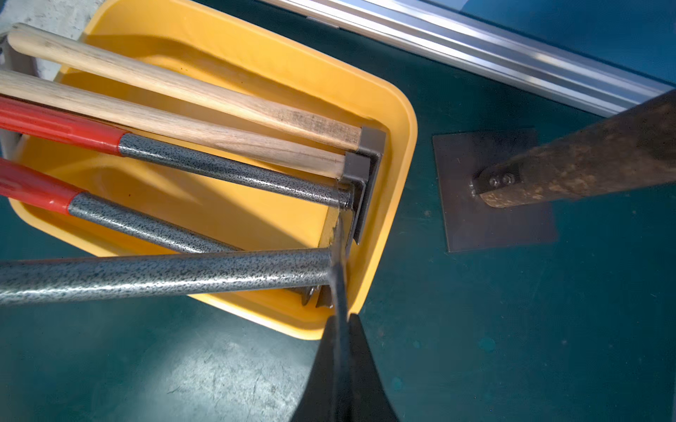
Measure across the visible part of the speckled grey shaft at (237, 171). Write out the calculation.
Real size ~ 22.6 cm
Opposite edges: (120, 142), (352, 200)
Size in the image = sqrt((352 - 120)**2 + (200 - 142)**2) = 239 px
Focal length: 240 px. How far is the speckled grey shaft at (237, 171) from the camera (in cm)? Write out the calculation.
Distance from the camera = focal length * real size / size in the image = 240 * 22.6 / 239 = 22.7 cm
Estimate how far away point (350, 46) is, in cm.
32.7
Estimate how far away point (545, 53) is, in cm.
27.2
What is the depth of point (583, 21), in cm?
23.7
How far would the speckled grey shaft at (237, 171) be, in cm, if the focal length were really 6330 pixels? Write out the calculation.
Distance from the camera = focal length * real size / size in the image = 6330 * 22.6 / 239 = 598.6 cm
